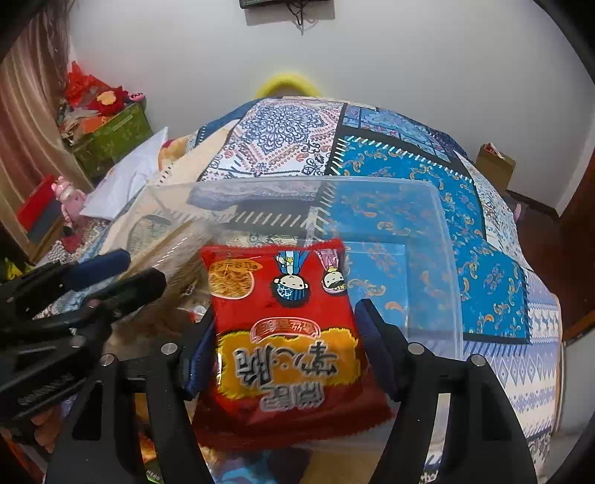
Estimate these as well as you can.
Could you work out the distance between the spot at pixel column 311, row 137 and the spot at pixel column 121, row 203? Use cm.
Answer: 64.9 cm
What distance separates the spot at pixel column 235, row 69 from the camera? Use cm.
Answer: 90.3 cm
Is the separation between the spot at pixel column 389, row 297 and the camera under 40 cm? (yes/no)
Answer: yes
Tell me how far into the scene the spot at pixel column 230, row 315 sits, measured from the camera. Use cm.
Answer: 9.1 cm
